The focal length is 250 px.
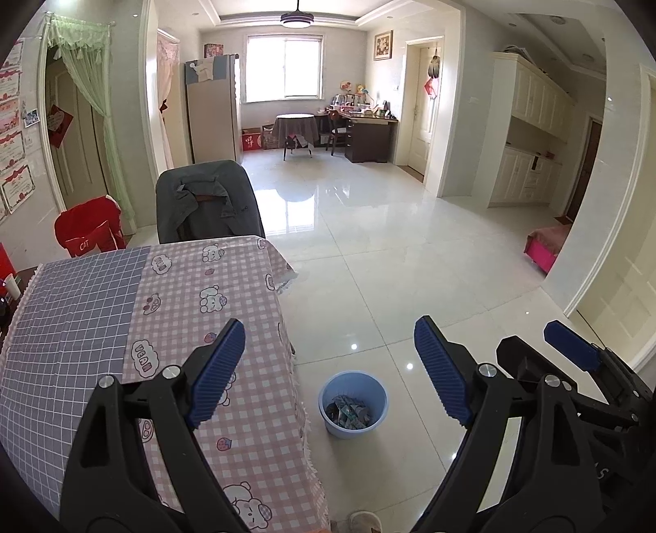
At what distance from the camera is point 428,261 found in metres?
1.83

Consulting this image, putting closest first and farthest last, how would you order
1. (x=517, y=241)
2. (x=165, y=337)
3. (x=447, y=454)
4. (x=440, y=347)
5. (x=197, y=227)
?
(x=440, y=347)
(x=165, y=337)
(x=447, y=454)
(x=197, y=227)
(x=517, y=241)

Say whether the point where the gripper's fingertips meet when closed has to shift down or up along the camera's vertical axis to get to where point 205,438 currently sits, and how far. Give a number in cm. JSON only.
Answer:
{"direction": "down", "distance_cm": 24.7}

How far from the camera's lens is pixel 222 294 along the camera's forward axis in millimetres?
525

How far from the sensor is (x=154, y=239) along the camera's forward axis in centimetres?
194.1

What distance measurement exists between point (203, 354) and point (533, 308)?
6.853 ft

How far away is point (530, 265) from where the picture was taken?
1.83 m

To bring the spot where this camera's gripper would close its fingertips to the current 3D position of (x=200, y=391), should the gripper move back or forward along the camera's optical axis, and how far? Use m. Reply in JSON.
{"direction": "back", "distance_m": 0.055}

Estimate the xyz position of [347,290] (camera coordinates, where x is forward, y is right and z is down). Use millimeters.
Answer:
(1552, 112, 232)

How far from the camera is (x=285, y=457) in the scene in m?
0.27

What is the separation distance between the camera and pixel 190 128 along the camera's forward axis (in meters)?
3.00

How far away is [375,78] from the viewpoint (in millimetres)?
3898

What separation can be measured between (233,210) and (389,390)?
1.14m

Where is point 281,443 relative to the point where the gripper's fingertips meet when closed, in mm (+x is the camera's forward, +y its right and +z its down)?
(156, -69, 242)

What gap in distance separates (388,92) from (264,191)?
2.82 metres

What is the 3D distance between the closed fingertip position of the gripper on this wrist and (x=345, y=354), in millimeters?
1158

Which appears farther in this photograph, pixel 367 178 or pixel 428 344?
pixel 367 178

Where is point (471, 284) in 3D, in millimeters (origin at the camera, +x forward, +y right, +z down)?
(1613, 1028, 227)

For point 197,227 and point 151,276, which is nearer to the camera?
point 151,276

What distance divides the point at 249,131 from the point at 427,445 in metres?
5.09

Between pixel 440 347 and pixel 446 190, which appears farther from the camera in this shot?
pixel 446 190

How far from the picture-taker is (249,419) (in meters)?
0.31

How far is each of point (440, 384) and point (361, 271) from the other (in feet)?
5.37

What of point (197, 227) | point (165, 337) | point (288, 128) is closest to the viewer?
point (165, 337)

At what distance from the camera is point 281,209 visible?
2421mm

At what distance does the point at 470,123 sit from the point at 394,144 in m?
1.49

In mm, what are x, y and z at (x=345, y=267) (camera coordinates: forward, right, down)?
(1745, 117, 95)
